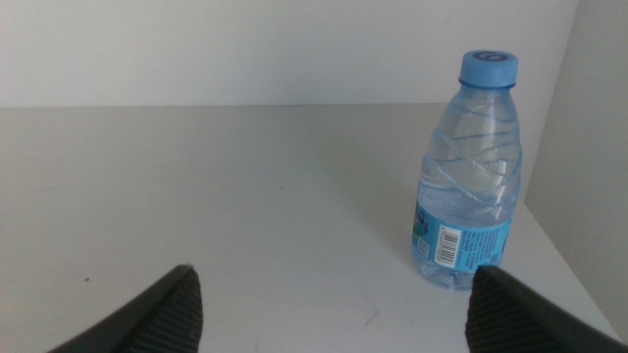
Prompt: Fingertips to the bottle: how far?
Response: approximately 18.1 centimetres

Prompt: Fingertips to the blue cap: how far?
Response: approximately 18.2 centimetres

